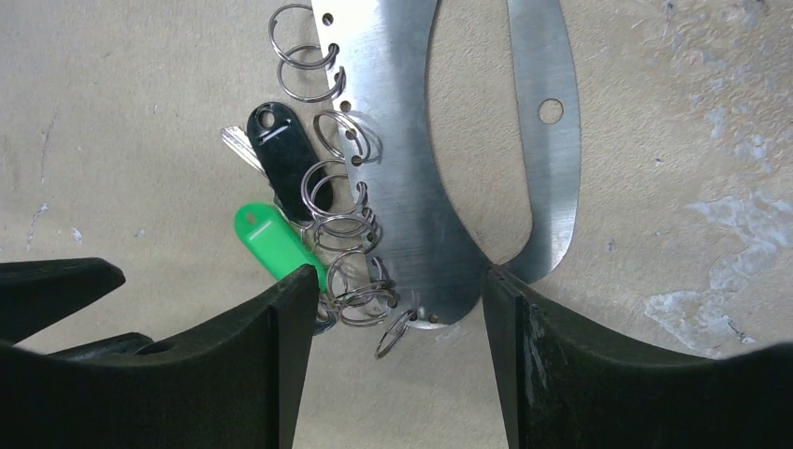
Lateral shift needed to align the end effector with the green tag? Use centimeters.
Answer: left by 5.3 centimetres
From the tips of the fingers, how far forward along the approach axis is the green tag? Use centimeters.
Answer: approx. 1.9 centimetres
